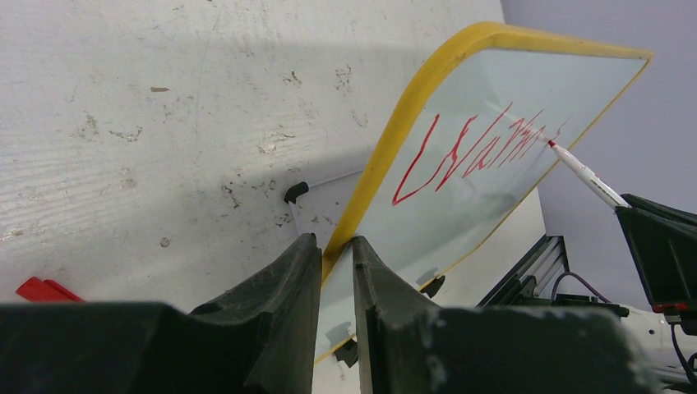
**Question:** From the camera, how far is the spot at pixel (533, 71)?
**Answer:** It's about 15.2cm away.

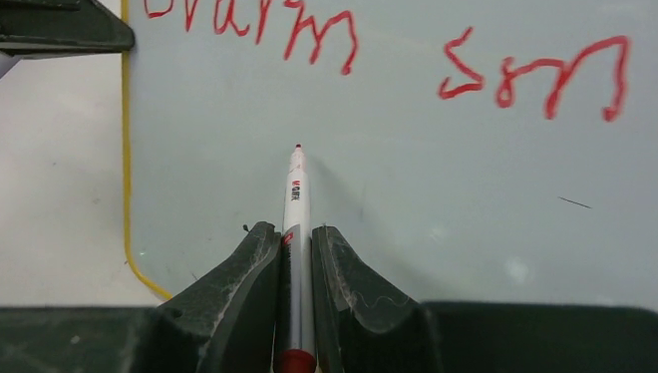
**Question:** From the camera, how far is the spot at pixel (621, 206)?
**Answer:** It's about 16.5cm away.

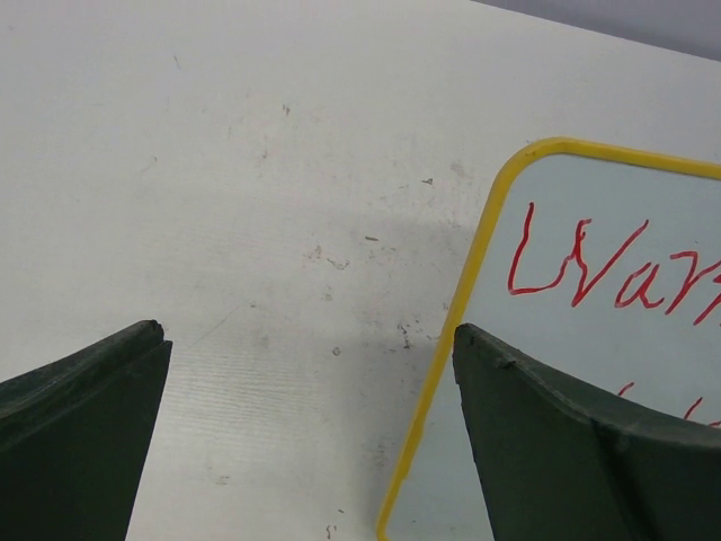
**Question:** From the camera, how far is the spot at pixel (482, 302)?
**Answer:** It's about 24.4cm away.

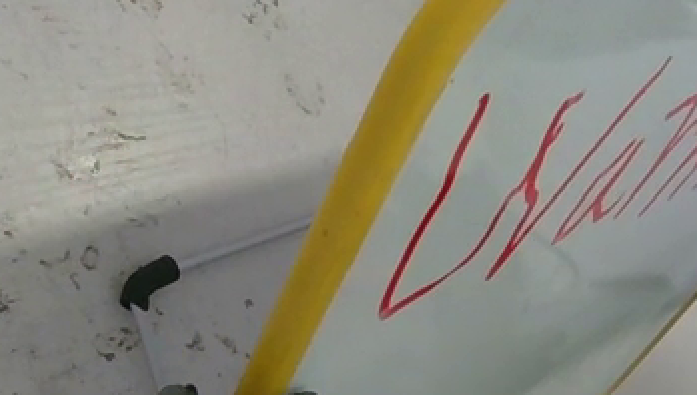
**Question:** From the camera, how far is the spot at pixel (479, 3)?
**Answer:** It's about 10.8cm away.

